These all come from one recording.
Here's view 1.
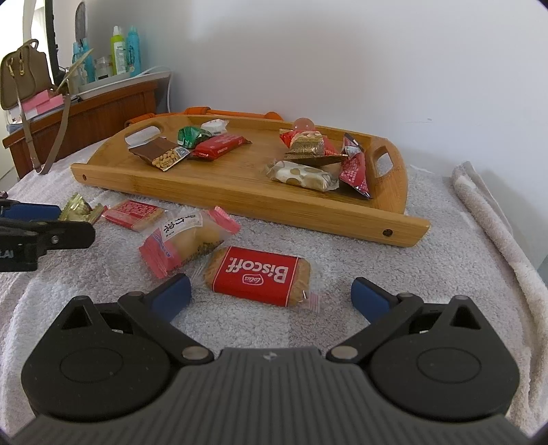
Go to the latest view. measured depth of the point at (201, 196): 8.1 inches
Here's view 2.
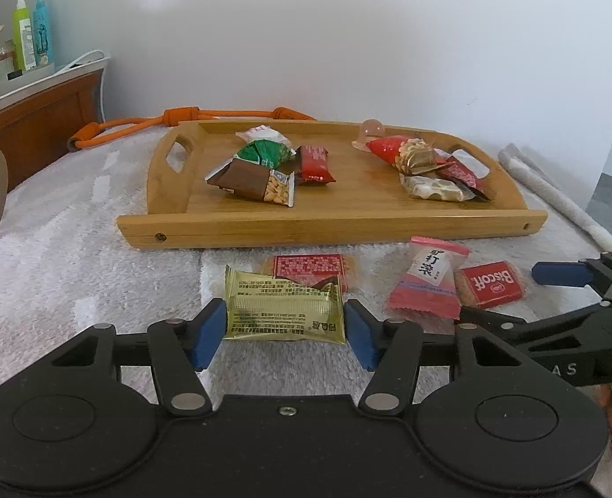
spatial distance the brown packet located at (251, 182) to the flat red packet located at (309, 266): 3.6 inches
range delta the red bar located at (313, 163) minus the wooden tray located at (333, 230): 2.9 inches
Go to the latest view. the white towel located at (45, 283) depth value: 7.4 inches
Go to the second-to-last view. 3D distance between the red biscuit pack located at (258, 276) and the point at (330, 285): 1.8 inches
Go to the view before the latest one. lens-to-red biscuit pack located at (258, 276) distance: 5.9 inches
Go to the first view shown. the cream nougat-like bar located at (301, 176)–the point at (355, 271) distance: 4.1 inches
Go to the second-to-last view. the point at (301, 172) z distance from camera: 9.1 inches
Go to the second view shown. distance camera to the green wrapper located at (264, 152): 12.2 inches
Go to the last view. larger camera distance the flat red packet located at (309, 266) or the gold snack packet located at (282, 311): the flat red packet
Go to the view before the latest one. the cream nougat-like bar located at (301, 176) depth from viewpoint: 9.1 inches
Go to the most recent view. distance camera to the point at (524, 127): 18.1 inches
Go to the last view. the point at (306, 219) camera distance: 8.7 inches
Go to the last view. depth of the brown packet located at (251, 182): 10.4 inches
